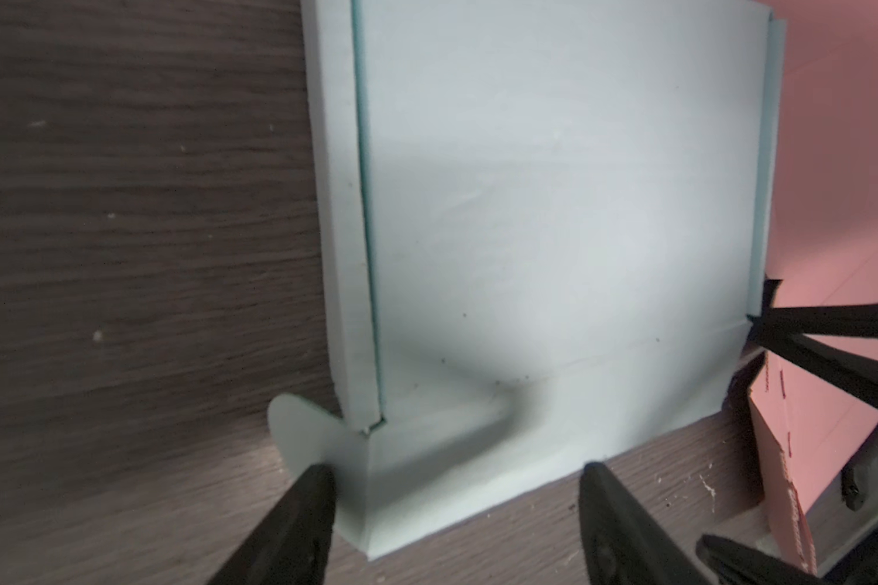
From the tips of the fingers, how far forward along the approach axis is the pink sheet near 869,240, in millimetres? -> 189 millimetres ahead.
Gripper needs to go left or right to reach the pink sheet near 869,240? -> From what I can see, right.
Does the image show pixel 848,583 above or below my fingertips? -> In the image, pixel 848,583 is below the fingertips.
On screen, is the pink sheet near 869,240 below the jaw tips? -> No.
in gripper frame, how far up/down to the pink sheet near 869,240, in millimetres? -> Move the gripper 22 millimetres down.
